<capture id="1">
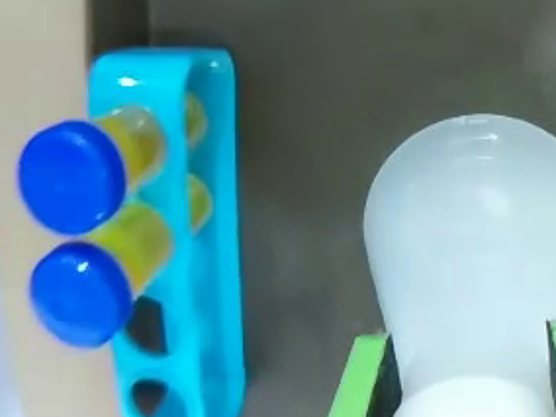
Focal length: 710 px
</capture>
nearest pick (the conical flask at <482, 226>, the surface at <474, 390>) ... The surface at <474, 390>
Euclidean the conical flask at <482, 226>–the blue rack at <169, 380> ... 16.4 cm
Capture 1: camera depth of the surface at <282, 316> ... 33.7 cm
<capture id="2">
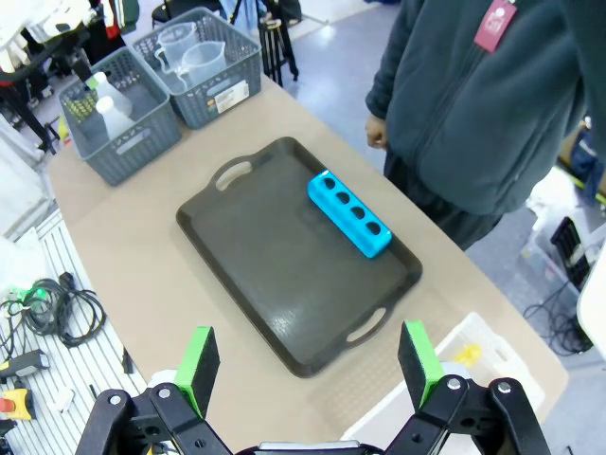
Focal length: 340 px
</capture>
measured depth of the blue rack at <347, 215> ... 57.7 cm
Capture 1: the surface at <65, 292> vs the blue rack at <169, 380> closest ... The surface at <65, 292>
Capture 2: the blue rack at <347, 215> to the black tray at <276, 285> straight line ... 17.2 cm
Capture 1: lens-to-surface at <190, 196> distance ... 27.6 cm
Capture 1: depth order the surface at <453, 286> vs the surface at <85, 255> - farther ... The surface at <85, 255>
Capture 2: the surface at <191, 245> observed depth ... 62.7 cm
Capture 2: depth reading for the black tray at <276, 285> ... 58.8 cm
